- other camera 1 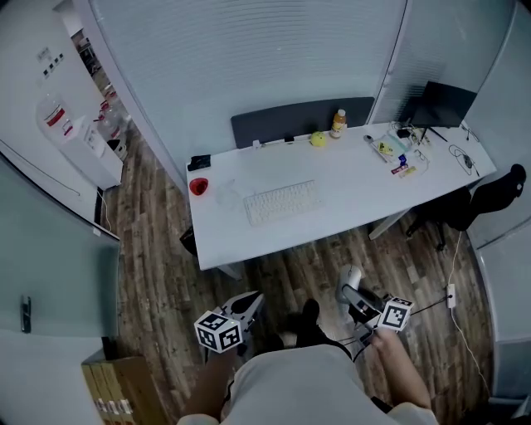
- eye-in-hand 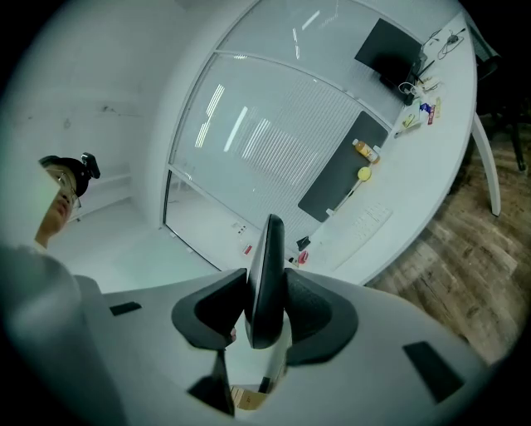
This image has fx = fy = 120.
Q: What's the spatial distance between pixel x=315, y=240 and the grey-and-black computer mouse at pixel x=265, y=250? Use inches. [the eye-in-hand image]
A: 30.6 inches.
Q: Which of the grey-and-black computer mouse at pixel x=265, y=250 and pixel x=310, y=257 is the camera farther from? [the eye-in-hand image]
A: Pixel x=310, y=257.
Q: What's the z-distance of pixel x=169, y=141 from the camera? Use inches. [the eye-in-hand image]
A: 37.3 inches.
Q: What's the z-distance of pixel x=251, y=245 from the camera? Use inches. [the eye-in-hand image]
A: 87.9 inches.
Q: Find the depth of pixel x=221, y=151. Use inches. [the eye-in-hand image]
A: 34.1 inches.
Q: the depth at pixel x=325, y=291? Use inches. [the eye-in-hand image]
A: 2.6 inches.
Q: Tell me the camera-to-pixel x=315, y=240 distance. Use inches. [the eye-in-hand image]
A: 31.4 inches.
